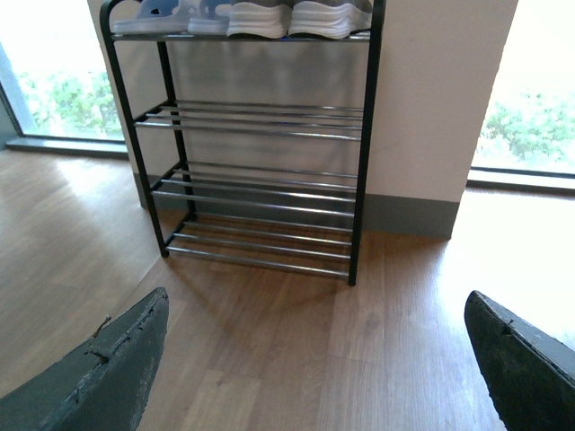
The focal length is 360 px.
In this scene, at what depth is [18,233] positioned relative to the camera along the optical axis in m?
1.102

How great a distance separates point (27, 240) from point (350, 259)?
968 mm

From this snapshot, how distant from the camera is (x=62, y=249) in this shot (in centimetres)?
103.1

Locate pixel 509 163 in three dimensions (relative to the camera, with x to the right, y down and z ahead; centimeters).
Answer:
(74.8, -18.9, 119.6)

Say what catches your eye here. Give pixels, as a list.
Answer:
- shoe rack [261, 202]

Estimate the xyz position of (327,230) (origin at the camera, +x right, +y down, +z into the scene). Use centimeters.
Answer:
(11.4, 3.0, 103.6)

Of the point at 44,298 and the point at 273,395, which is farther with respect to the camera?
the point at 44,298

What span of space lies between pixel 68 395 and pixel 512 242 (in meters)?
1.106

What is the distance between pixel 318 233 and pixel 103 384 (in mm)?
966

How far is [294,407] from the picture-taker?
61.7 cm

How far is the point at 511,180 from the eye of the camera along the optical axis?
1.176 m

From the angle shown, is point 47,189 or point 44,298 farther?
point 47,189

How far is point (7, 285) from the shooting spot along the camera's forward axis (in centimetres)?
91.4

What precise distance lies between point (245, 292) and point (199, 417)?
296 mm

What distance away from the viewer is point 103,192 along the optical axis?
4.266 feet

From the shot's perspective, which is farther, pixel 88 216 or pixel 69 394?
pixel 88 216

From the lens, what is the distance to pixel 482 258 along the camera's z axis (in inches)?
35.84

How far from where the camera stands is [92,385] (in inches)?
2.56
